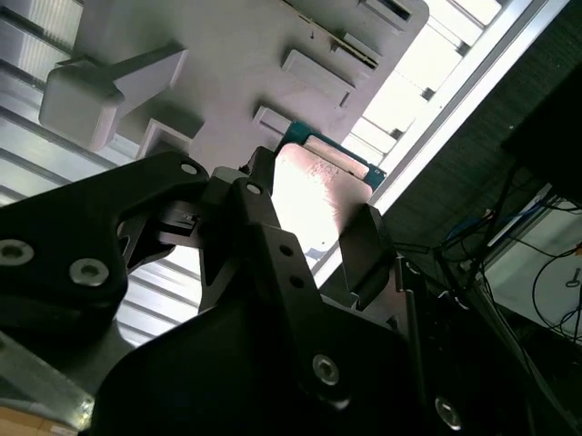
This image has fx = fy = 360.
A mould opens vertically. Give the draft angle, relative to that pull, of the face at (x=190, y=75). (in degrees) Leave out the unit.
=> 90
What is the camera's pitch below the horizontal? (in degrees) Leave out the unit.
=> 57
